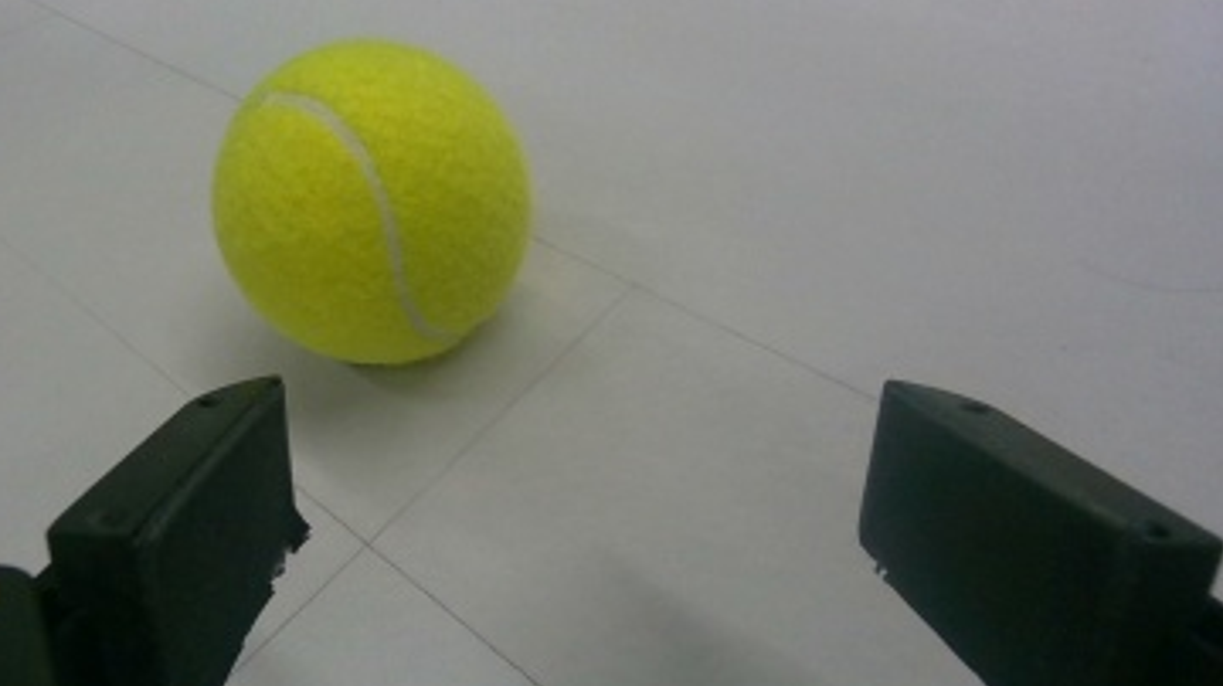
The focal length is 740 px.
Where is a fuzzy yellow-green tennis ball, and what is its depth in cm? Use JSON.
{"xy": [371, 178], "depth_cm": 13.0}
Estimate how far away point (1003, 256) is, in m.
0.187
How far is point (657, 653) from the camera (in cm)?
12.9
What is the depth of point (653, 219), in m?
0.205
